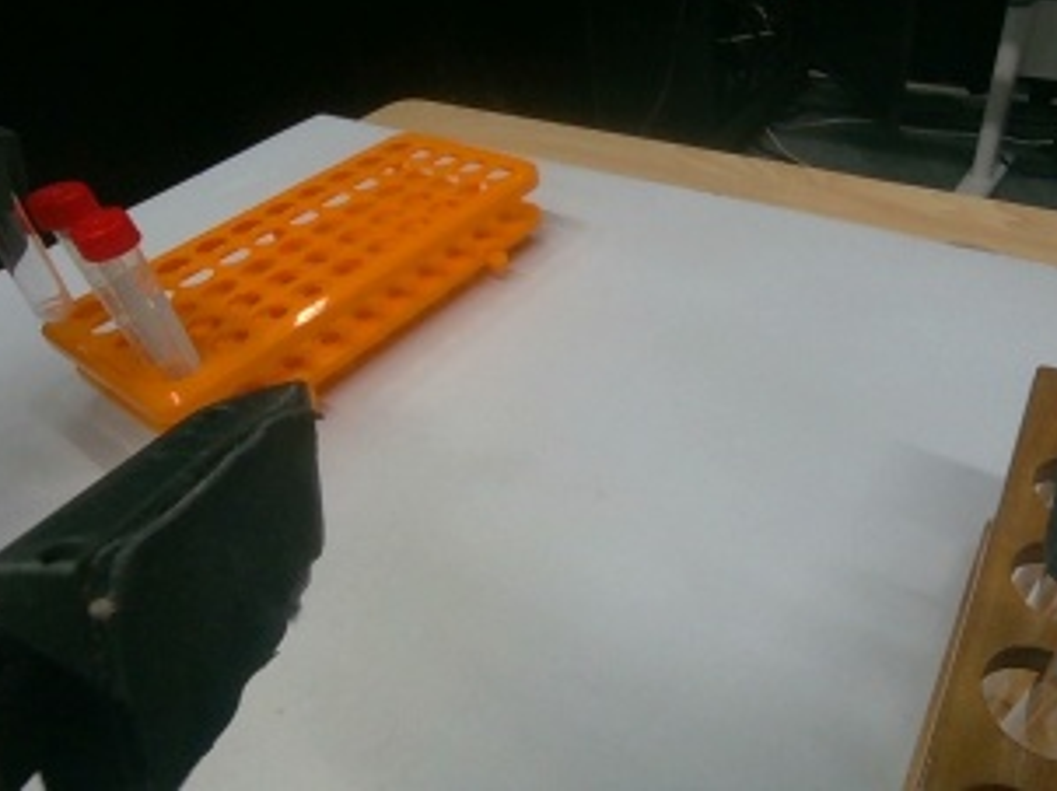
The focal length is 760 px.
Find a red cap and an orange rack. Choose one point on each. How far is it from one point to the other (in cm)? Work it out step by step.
Red cap: at (103, 232), depth: about 27.0 cm
Orange rack: at (313, 274), depth: about 37.1 cm
Difference across the image: about 3.7 cm
Depth difference = 37.1 - 27.0 = 10.1 cm
Total distance = sqrt(difference across the image^2 + depth difference^2) = sqrt(3.7^2 + 10.1^2) = 10.8 cm
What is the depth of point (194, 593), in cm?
6.5
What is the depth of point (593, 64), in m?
1.62
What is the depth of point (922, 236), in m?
0.46
